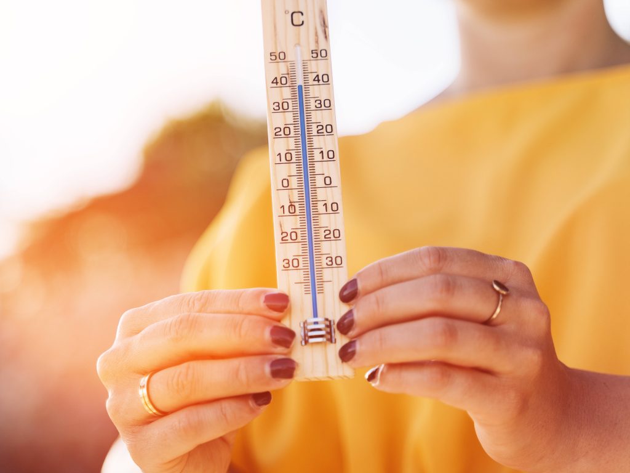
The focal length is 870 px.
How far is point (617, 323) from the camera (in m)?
0.467
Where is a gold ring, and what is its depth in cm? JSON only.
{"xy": [146, 398], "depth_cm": 40.8}
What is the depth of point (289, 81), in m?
0.442
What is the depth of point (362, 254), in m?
0.532
